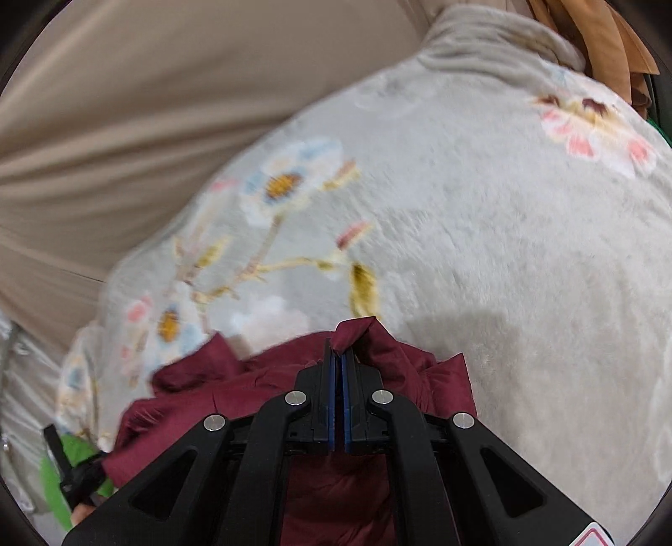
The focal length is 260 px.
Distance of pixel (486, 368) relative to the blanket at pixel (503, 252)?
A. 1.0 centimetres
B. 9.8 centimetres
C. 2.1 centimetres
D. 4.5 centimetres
B
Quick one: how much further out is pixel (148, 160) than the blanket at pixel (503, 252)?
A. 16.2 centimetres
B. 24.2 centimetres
A
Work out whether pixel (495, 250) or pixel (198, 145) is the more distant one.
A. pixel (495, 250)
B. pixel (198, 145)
B
